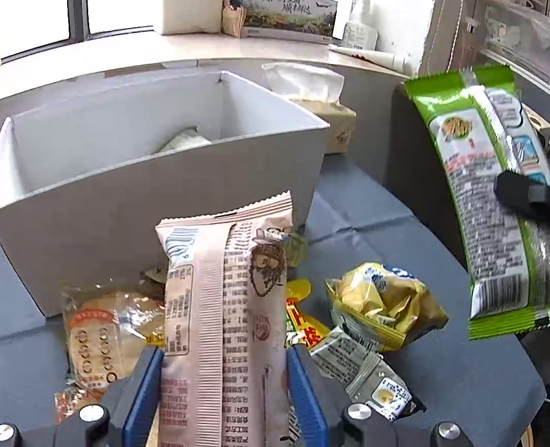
Find the real distance, not the image one, between the spot at pixel <126, 230> and the spot at pixel <84, 346>.
Options: 5.9 cm | 21.2 cm | 13.8 cm | 9.0 cm

9.0 cm

Find the real distance, not the image one, between the spot at pixel <319, 16> and the spot at pixel <82, 300>.
Options: 92.2 cm | 53.8 cm

92.2 cm

Find the real distance, not the image one, between the spot at pixel <320, 400> and the spot at pixel <396, 221>.
Options: 35.0 cm | 68.9 cm

35.0 cm

What's the distance from my viewpoint to the spot at pixel <82, 300>?
Options: 28.7 cm | 46.0 cm | 17.8 cm

17.8 cm

The spot at pixel <319, 16> farther than the spot at pixel <84, 346> by?
Options: 14.8 cm | 61.1 cm | 30.0 cm

61.1 cm

